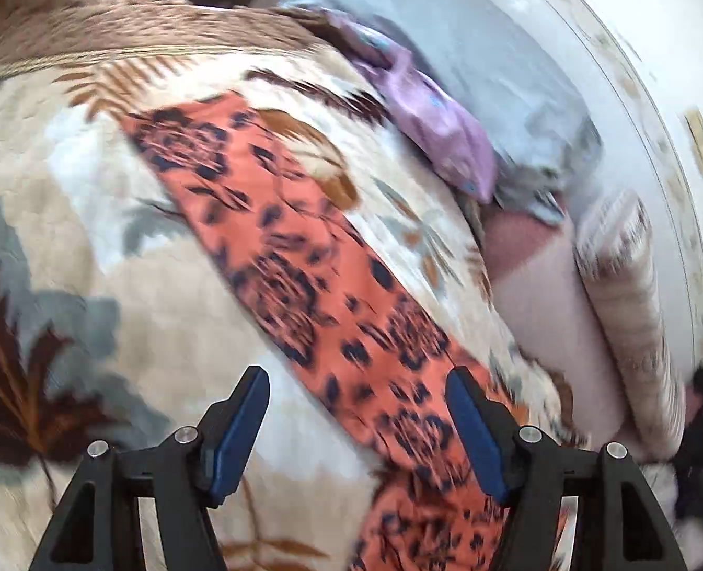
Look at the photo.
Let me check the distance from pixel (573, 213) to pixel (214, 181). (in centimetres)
69.1 cm.
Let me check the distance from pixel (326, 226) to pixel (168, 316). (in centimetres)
14.2 cm.
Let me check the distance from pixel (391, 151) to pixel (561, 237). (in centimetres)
35.2 cm.
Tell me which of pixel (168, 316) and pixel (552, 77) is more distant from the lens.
Pixel (552, 77).
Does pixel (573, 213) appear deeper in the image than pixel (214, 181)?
Yes.
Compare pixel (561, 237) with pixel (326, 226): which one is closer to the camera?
Pixel (326, 226).
